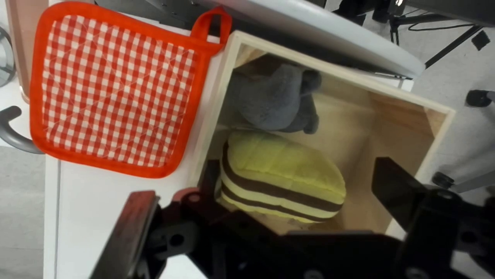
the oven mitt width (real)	109 millimetres
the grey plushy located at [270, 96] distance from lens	154 millimetres
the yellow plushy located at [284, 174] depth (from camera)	170 millimetres
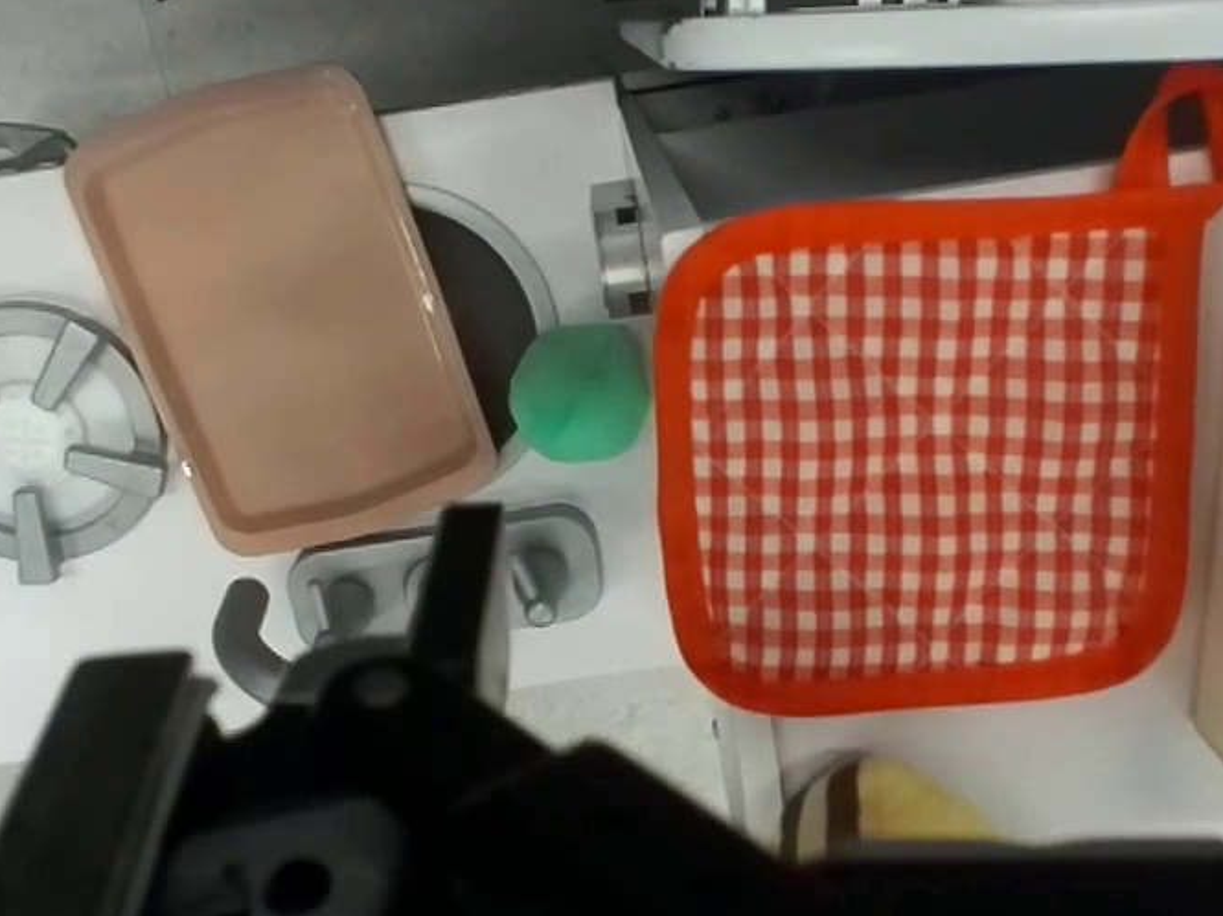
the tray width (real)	148 millimetres
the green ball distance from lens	606 millimetres
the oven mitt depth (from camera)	274 millimetres
